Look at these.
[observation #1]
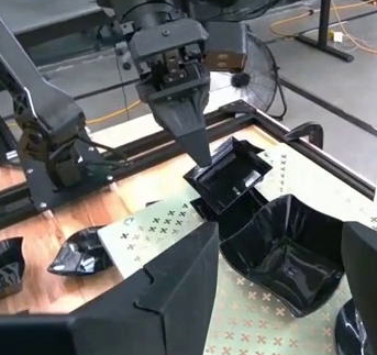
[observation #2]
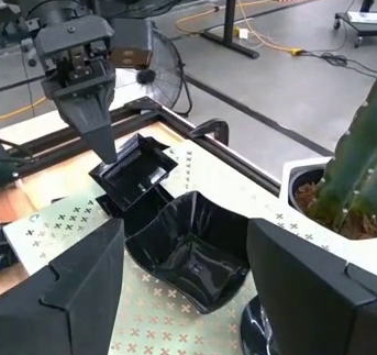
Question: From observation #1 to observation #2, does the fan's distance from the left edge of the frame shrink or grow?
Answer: shrink

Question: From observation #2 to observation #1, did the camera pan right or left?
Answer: left

